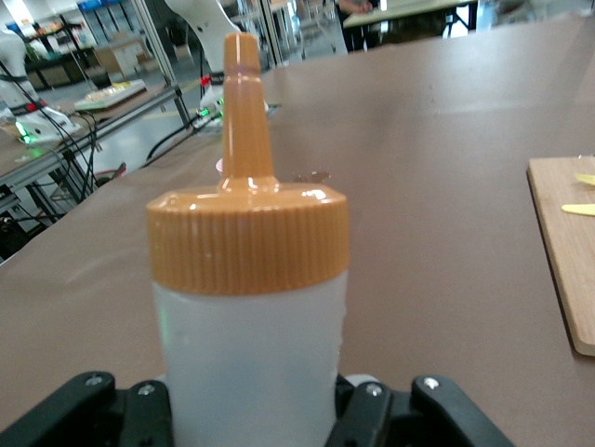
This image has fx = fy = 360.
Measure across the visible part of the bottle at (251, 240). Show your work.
Physical size ≈ 5.9 cm
Opposite edges: (150, 240), (348, 240)
Size in the image = 348 − 150 = 198 px
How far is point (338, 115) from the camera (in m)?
0.92
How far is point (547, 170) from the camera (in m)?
0.50
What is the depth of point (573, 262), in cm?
36.6
